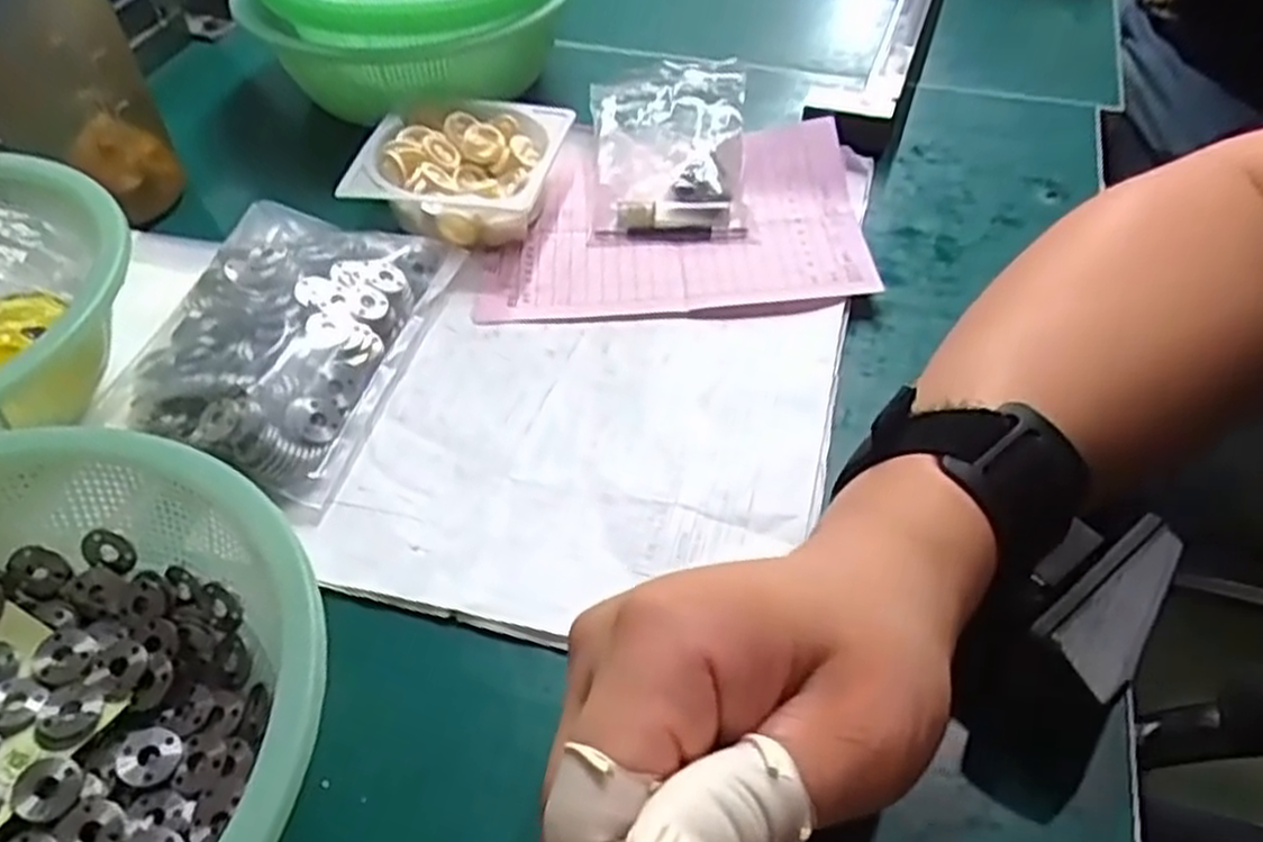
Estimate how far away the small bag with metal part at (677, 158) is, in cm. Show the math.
Endpoints: (667, 60), (667, 231)
Actual size: about 8.6 cm
Apparent size = 231 - 60 = 171 px
Focal length: about 900 px
Distance = focal length * actual size / apparent size = 900 * 8.6 / 171 = 45.3 cm
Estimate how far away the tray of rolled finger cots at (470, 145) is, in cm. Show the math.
Endpoints: (340, 181), (546, 179)
Actual size: about 10.1 cm
Apparent size = sqrt((546 - 340)^2 + (181 - 179)^2) = 206 px
Distance = focal length * actual size / apparent size = 900 * 10.1 / 206 = 44.1 cm
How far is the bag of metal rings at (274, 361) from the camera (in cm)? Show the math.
Endpoints: (428, 238), (276, 503)
Actual size: about 12.6 cm
Apparent size = sqrt((428 - 276)^2 + (503 - 238)^2) = 305 px
Distance = focal length * actual size / apparent size = 900 * 12.6 / 305 = 37.2 cm
